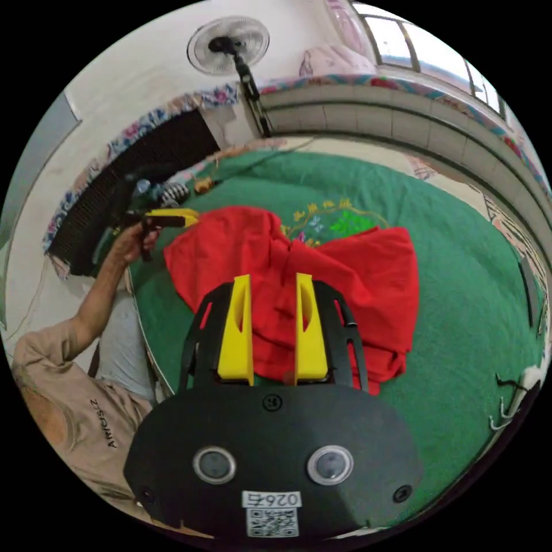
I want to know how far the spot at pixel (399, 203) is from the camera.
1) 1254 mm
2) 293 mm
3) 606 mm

2

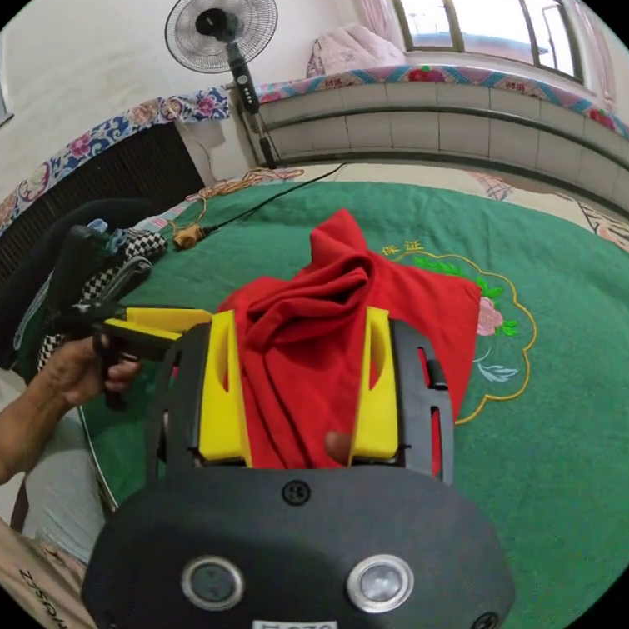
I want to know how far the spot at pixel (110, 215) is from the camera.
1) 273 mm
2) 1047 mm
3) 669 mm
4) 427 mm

4

